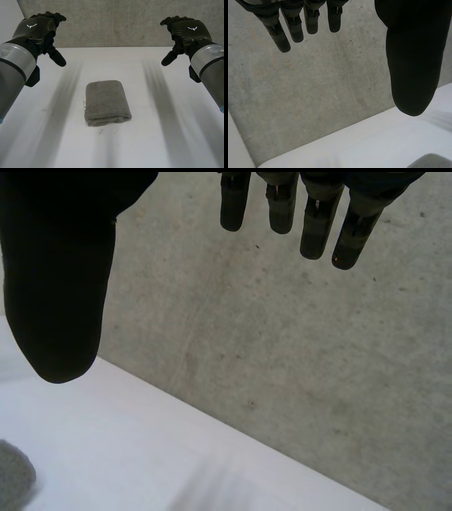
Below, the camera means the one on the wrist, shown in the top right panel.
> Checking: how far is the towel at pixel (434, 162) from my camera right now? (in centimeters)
36.0cm
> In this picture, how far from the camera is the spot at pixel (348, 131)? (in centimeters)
67.9cm
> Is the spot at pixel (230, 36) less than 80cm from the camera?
yes
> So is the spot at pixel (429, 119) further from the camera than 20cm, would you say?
yes
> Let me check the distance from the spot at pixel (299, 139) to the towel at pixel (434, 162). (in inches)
22.5in
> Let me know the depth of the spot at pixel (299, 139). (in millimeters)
694mm
